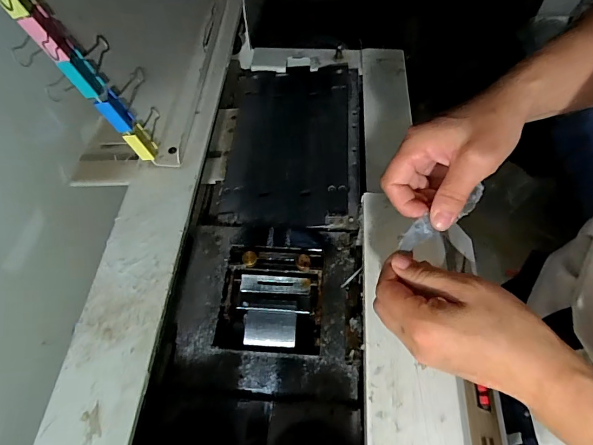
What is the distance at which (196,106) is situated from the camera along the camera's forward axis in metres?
0.513

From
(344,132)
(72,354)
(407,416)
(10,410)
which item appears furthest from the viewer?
(10,410)

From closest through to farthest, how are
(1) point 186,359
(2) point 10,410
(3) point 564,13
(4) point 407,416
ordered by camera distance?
(4) point 407,416 < (1) point 186,359 < (2) point 10,410 < (3) point 564,13

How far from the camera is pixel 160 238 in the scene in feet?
1.350

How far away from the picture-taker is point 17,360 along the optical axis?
27.53 inches

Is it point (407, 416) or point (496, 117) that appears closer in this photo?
point (496, 117)

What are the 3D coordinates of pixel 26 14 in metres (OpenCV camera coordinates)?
(-0.212, -0.163, 0.303)

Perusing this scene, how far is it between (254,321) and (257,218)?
5.93 inches

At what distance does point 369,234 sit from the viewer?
0.397m

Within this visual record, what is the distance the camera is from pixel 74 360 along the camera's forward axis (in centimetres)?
34.5

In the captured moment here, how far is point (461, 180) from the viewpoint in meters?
0.281

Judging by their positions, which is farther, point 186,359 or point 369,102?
point 369,102

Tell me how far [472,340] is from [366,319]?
134mm

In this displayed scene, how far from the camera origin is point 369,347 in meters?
0.345

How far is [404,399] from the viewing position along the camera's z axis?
0.319 metres

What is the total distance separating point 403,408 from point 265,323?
7.61 inches

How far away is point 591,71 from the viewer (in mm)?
287

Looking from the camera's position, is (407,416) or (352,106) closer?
(407,416)

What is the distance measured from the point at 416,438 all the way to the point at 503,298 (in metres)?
0.144

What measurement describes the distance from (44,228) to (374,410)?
0.685 m

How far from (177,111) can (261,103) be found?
8.76 inches

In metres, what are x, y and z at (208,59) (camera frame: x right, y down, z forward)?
(-0.128, -0.236, 0.558)

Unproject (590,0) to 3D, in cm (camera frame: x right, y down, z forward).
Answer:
(97.8, -73.9, 127.7)
